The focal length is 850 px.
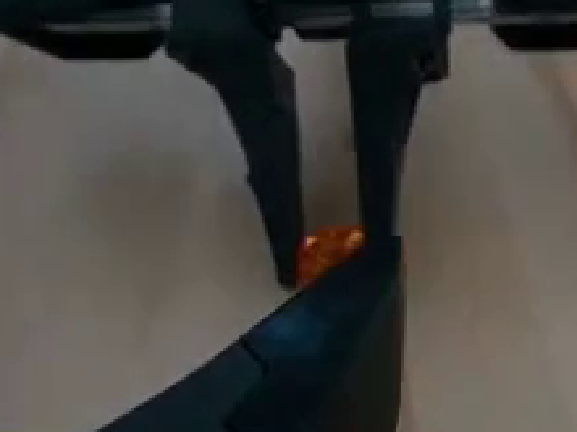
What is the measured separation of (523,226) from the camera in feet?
0.902

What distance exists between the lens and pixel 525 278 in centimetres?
26.0

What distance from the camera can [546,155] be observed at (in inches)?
11.64

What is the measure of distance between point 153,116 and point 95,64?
0.039 meters

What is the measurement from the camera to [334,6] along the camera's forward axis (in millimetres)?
250

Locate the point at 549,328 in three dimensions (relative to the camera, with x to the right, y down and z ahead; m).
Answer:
(0.077, 0.034, 0.248)

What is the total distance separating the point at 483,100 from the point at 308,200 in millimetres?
82

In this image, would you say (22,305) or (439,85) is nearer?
(22,305)

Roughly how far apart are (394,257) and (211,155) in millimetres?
211

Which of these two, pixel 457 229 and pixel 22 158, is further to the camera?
pixel 22 158

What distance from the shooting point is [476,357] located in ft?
0.799

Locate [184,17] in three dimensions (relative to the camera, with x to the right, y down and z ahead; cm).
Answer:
(-2.9, -5.8, 25.0)

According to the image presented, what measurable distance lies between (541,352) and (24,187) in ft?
0.573

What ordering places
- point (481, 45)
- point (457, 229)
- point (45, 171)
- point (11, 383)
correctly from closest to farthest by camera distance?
point (11, 383) < point (457, 229) < point (45, 171) < point (481, 45)

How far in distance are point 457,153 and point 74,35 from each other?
131 millimetres

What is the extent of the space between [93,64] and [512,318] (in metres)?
0.189

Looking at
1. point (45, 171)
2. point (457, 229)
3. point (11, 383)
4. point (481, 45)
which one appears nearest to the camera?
point (11, 383)

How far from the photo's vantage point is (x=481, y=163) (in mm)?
294

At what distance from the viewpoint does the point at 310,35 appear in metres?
0.265

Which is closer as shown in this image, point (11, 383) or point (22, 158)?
point (11, 383)

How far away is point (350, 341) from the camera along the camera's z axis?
3.04 inches

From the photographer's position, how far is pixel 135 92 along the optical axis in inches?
12.95

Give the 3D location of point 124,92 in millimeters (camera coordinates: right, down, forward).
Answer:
(-59, -46, 329)
